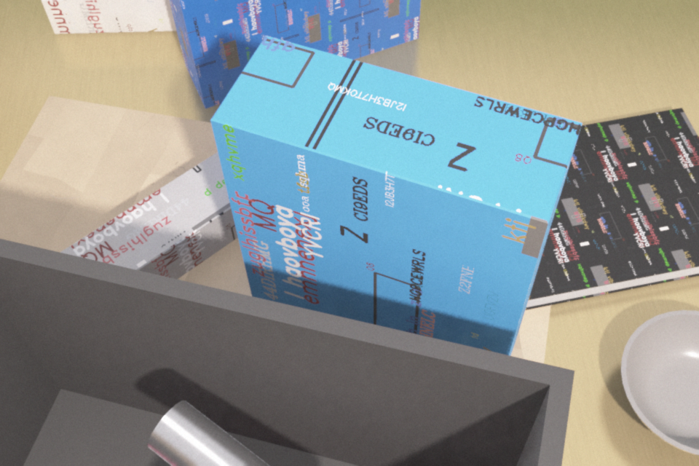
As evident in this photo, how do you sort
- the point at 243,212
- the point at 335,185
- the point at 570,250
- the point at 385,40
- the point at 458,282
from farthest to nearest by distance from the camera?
the point at 385,40, the point at 570,250, the point at 243,212, the point at 458,282, the point at 335,185

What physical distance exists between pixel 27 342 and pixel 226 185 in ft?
0.53

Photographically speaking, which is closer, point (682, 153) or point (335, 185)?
point (335, 185)

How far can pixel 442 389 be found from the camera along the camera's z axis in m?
0.39

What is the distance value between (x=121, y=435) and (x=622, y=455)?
1.001ft

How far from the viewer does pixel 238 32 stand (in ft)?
2.08

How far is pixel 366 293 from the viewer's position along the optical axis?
1.535ft

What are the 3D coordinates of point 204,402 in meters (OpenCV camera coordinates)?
(-0.083, 0.097, 0.495)

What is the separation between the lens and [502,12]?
737 millimetres

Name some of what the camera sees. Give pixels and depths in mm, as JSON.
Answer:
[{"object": "box", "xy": [389, 194], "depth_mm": 385}]

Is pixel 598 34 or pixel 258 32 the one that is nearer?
pixel 258 32

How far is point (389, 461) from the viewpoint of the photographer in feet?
1.62

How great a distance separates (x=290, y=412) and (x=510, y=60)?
1.222 feet

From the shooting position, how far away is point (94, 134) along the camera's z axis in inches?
26.34

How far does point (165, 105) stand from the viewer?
686 millimetres

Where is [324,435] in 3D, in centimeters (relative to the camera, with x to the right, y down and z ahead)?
(-1.4, 11.5, 48.8)

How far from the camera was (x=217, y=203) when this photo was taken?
583 mm

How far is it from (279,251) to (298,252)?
0.01 meters
